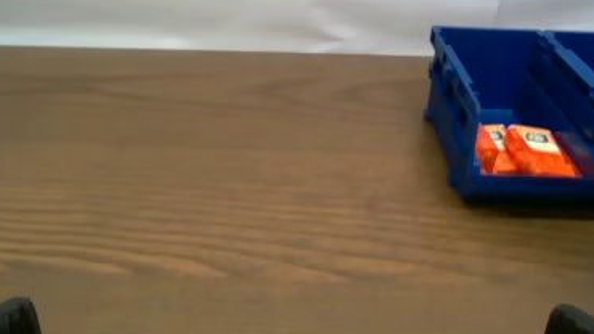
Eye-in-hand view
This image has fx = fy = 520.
(1) Find the difference in distance from the camera, the surface at column 424, row 121 versus the surface at column 578, row 185. In millimeters, please.
Solution: 124
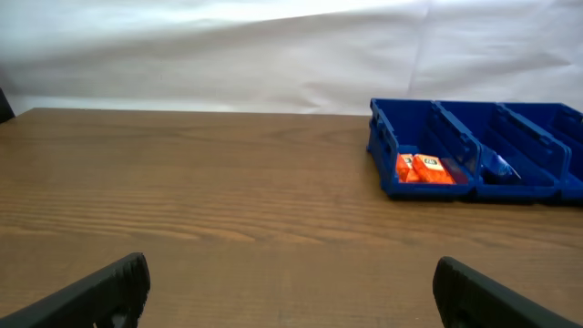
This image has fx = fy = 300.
(2) Find the difference in distance from the camera, the surface at column 277, row 100 versus the surface at column 165, row 159. In millimeters, please.
Solution: 141
